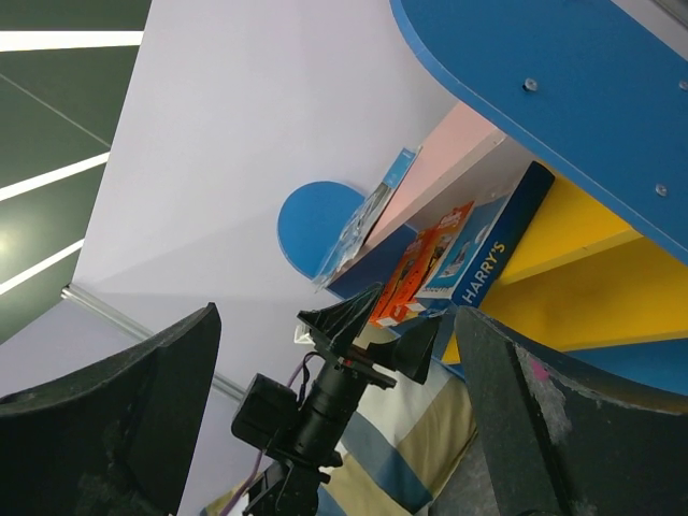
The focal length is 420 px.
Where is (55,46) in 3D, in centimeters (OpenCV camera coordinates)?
(-152.0, -112.5, 220.5)

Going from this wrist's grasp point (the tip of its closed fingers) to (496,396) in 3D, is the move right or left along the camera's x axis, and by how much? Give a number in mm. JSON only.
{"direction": "right", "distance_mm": 43}

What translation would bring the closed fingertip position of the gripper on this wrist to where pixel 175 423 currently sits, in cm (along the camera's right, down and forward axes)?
(-4.2, 2.2, -3.9)

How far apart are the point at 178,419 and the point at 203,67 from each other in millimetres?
790

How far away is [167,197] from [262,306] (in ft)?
1.102

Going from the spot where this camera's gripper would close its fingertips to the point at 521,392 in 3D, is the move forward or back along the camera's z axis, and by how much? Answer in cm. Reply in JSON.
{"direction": "back", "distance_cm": 5.3}

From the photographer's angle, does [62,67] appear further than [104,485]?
Yes

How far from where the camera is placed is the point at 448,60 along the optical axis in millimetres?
287

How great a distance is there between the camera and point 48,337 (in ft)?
3.355

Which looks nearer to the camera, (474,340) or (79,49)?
(474,340)

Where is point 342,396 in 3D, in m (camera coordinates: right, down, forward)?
(0.000, 0.151, 0.463)

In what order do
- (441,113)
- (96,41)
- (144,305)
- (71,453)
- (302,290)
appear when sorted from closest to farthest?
(71,453) < (441,113) < (302,290) < (144,305) < (96,41)

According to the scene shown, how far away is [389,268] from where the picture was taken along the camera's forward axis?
788 millimetres

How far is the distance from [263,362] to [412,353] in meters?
0.714

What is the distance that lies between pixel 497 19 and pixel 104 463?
35.9 cm

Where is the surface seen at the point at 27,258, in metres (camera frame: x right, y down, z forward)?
(-2.073, -0.003, 2.738)

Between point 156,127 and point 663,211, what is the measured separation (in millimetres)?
847

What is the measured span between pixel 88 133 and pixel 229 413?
2087 millimetres

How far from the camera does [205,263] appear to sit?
100.0 cm

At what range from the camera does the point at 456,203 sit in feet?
2.565

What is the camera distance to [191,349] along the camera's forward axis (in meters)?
0.123

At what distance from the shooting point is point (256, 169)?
0.852m

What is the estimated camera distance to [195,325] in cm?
12.6

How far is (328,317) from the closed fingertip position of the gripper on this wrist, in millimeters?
322

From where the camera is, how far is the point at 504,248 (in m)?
0.451

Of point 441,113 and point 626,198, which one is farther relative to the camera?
point 441,113

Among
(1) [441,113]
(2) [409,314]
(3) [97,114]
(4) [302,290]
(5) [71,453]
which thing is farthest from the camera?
(3) [97,114]
